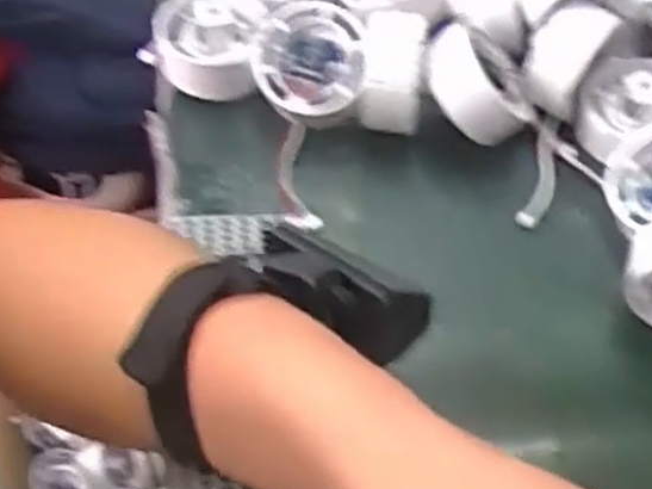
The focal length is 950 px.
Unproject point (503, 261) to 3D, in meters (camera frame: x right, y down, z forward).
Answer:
(0.082, 0.008, 0.434)

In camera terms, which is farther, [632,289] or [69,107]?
[69,107]

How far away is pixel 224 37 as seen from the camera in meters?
0.483

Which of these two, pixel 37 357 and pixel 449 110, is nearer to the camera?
pixel 37 357

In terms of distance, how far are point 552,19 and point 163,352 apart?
25.0 centimetres

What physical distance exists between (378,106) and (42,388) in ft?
0.645

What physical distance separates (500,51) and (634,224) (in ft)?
0.374

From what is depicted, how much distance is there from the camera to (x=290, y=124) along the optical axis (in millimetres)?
462

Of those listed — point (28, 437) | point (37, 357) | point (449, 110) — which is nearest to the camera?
point (37, 357)

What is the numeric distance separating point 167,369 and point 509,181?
20.3cm

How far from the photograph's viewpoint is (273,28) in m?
0.466

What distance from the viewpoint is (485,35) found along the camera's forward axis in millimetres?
457

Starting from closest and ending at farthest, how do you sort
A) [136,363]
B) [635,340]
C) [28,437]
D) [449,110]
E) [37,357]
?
[136,363] < [37,357] < [635,340] < [449,110] < [28,437]

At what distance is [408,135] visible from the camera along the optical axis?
0.458m

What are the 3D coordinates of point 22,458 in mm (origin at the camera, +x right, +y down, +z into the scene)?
(-306, 217, 980)

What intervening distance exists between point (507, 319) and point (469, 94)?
0.106 meters

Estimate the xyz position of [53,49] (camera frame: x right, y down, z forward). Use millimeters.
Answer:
(-268, -192, 970)

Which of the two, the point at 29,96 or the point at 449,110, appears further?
the point at 29,96

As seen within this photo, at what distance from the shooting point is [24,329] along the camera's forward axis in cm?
35.8

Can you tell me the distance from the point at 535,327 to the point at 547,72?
121 millimetres

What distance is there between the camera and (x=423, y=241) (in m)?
0.442

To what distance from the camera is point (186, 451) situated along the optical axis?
32.6cm

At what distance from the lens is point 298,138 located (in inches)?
18.20
